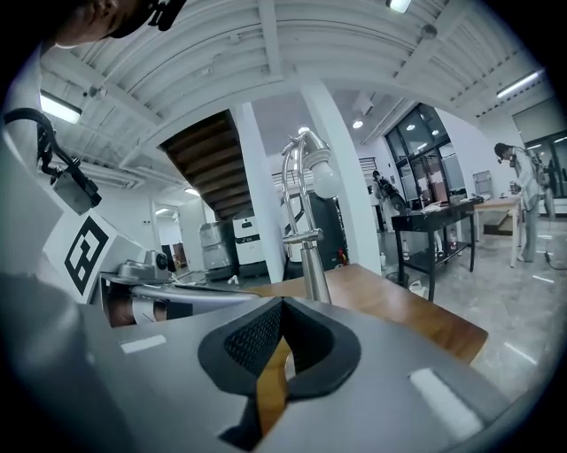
depth from camera for the point at [394, 290]
(Unit: millimeters) Roughly is fine. Write numbers in words. -> Three hundred twenty-one millimetres
depth from camera for the point at [368, 211]
(Unit: millimeters) Roughly is fine. Write numbers in words. -> One thousand eighteen millimetres
depth from camera for the point at [341, 155]
(Unit: millimeters) Roughly is fine. Write numbers in words. -> One thousand sixteen millimetres
